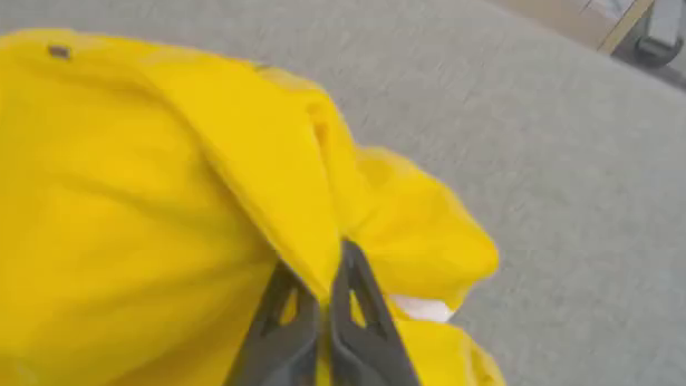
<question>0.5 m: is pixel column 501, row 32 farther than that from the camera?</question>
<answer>No</answer>
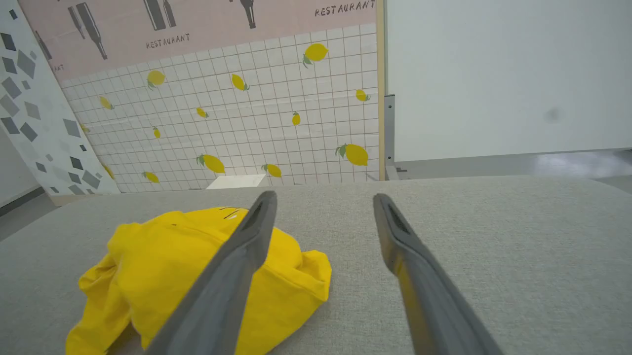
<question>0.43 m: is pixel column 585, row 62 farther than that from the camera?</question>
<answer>Yes</answer>
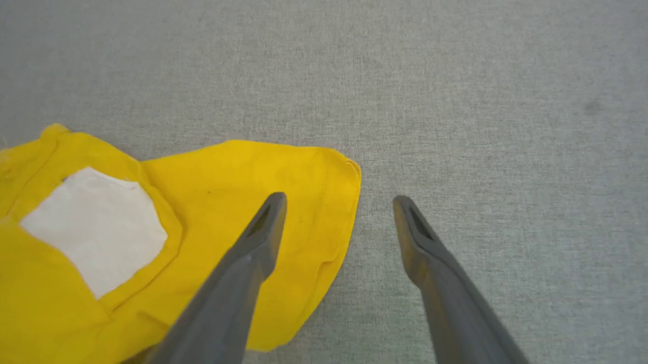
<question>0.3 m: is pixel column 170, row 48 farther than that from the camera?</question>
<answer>No</answer>
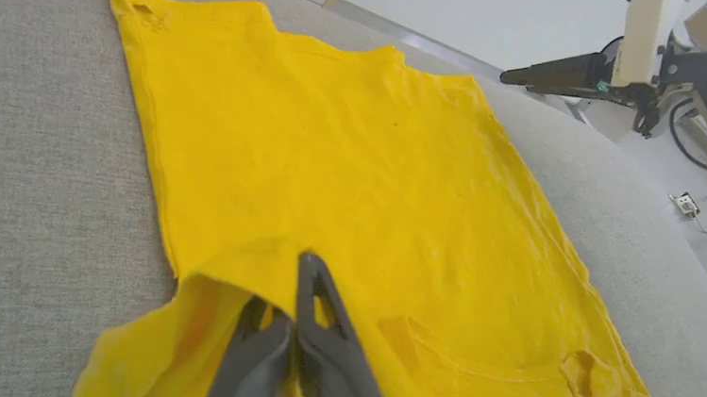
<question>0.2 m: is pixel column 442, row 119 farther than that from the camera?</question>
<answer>Yes</answer>
